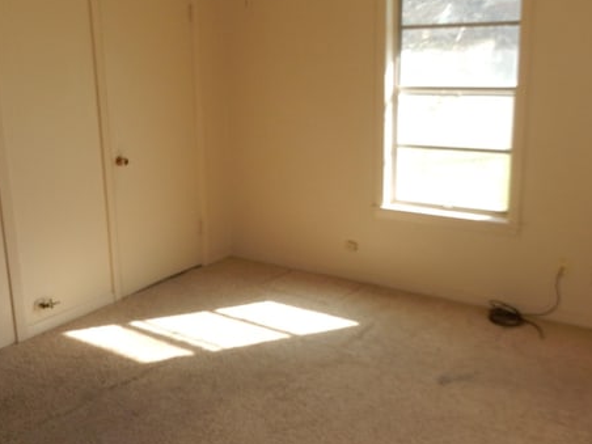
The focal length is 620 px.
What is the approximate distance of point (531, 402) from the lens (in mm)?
2766

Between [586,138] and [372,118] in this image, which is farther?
[372,118]

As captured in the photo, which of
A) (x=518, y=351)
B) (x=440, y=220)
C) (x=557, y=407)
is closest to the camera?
(x=557, y=407)

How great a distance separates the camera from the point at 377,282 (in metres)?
4.17

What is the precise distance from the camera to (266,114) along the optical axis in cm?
436

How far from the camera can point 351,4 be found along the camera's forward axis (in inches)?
150

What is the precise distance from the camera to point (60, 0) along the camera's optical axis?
3.33 m

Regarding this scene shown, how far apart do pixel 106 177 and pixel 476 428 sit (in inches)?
97.7

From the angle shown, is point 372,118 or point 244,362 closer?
point 244,362

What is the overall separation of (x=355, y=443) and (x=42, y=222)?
207 cm

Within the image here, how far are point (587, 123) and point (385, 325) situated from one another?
1.54 metres

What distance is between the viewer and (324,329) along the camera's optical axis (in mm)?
3537

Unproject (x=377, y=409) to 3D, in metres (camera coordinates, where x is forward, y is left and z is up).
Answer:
(2.75, -0.36, -0.82)

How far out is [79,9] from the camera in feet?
11.3

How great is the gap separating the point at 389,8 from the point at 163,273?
7.51ft

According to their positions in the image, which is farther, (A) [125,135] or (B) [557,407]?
(A) [125,135]

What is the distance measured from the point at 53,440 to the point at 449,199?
2.54m

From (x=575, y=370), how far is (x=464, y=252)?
98 cm

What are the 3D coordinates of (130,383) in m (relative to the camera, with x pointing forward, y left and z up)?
(2.99, 0.79, -0.76)

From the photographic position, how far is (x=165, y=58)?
4023 mm

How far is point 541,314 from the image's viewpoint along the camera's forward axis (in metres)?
3.59

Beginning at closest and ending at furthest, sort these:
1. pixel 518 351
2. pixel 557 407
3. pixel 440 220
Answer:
pixel 557 407 < pixel 518 351 < pixel 440 220

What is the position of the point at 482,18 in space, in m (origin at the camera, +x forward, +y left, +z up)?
(3.47, -1.06, 1.15)
